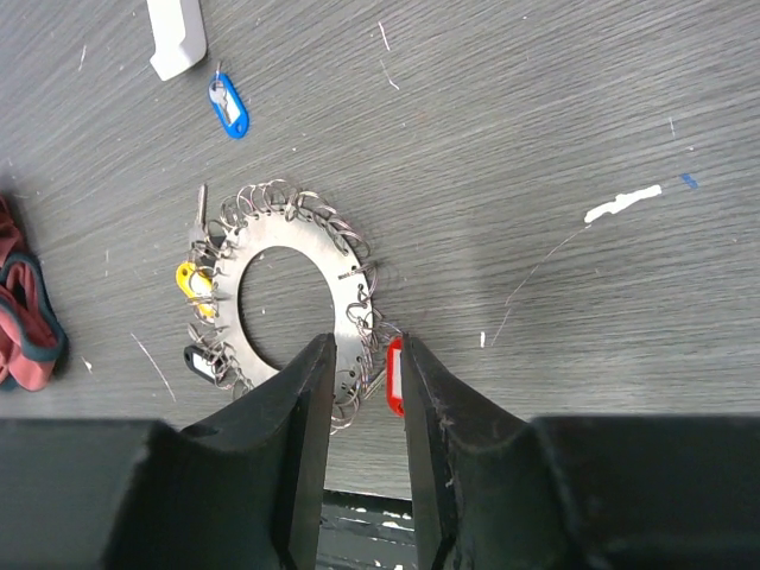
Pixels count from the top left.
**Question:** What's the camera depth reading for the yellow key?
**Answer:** Approx. 35.2 cm

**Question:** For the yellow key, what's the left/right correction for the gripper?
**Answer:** Left 13.4 cm

